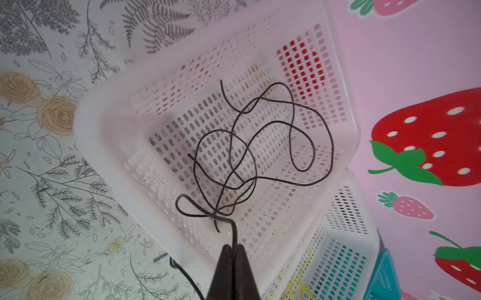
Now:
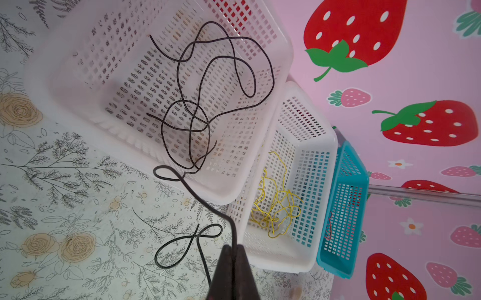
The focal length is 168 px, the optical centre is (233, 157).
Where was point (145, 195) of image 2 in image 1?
[150, 244]
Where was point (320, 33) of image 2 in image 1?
[395, 132]
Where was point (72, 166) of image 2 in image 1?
[88, 190]
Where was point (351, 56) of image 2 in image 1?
[425, 168]
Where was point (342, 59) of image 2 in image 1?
[413, 166]
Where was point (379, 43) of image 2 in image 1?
[467, 169]
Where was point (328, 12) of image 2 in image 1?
[413, 117]
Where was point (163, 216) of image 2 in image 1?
[160, 275]
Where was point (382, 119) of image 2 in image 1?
[441, 245]
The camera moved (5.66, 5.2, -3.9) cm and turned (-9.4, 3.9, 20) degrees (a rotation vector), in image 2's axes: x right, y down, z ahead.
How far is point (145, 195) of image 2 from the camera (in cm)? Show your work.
Same point in image 1: (150, 244)
Lens distortion: small, but non-square pixels can throw off triangulation
Estimated depth ≈ 28.9 cm
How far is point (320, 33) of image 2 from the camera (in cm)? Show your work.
Same point in image 1: (395, 132)
Lens distortion: small, but non-square pixels can throw off triangulation
Estimated depth ≈ 35.4 cm
